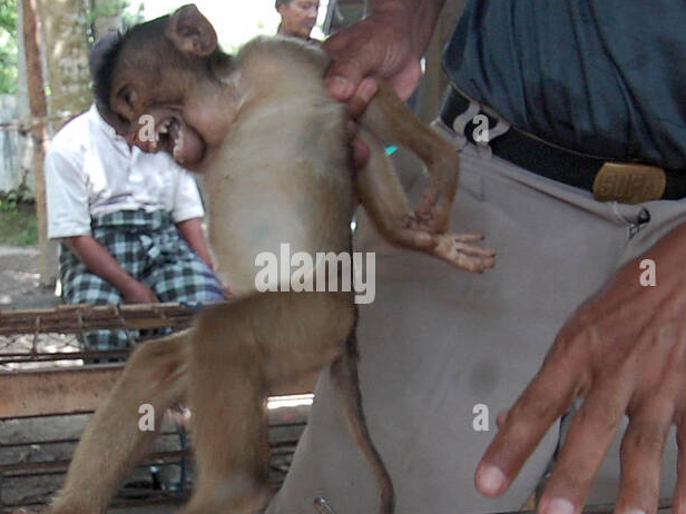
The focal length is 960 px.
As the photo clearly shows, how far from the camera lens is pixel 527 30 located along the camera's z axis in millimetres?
1548

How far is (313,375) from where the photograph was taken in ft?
5.57

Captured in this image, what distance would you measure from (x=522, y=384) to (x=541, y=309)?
123mm

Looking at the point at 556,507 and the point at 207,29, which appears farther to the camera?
the point at 207,29

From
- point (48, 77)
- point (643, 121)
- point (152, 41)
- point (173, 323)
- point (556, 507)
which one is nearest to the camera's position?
point (556, 507)

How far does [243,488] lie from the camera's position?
1.44 meters

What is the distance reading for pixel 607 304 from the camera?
3.36ft

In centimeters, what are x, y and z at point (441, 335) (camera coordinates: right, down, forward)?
(16, 13, 156)

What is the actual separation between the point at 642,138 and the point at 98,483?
3.35 ft

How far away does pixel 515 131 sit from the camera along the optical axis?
1.59m

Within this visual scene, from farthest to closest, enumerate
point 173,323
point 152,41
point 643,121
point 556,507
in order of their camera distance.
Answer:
point 173,323, point 152,41, point 643,121, point 556,507

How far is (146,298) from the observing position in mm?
3901

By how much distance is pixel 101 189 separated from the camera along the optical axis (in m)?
3.99

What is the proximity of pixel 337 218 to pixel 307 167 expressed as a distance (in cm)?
11

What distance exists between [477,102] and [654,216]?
0.35 m

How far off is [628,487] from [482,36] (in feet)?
3.02

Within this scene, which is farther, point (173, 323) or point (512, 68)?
point (173, 323)

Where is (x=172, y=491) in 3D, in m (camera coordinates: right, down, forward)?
(-0.63, 0.86, 3.45)

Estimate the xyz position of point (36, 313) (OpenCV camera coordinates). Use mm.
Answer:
(-929, 171, 2862)

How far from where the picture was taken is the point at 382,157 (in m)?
1.75

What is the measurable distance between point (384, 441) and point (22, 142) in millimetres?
10634

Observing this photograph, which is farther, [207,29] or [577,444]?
[207,29]

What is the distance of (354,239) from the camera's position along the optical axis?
1831mm
